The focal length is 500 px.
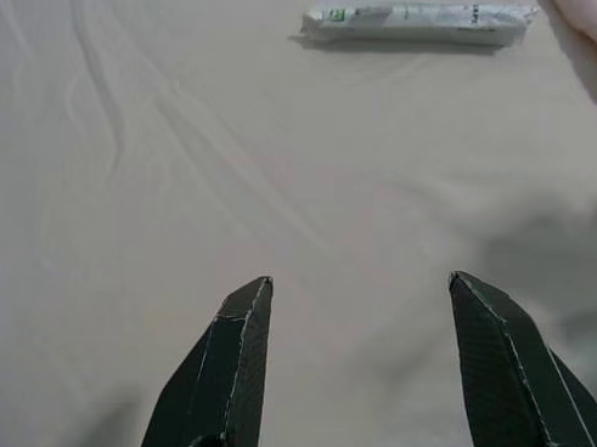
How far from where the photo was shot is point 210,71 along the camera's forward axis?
302mm

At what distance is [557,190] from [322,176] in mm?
124

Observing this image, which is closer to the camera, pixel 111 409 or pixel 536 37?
pixel 111 409

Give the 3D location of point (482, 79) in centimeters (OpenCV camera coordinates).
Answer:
(11.2, -8.8, 30.2)

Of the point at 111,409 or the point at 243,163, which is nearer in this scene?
the point at 111,409

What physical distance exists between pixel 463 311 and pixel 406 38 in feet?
0.850

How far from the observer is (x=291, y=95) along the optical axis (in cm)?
29.3

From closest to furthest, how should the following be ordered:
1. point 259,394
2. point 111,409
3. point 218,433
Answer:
point 218,433 → point 259,394 → point 111,409

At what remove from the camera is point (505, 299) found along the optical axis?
0.094m

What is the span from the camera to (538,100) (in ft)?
0.964

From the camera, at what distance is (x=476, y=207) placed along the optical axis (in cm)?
25.4

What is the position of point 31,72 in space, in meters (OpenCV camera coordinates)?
(-0.162, -0.092, 0.299)

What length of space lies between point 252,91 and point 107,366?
17.2 centimetres

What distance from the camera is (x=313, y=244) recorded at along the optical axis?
241mm

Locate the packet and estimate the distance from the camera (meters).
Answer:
(416,20), 0.318 meters

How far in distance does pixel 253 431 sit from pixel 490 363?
0.043 metres

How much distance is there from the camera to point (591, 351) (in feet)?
0.734

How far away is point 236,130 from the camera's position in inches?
10.94
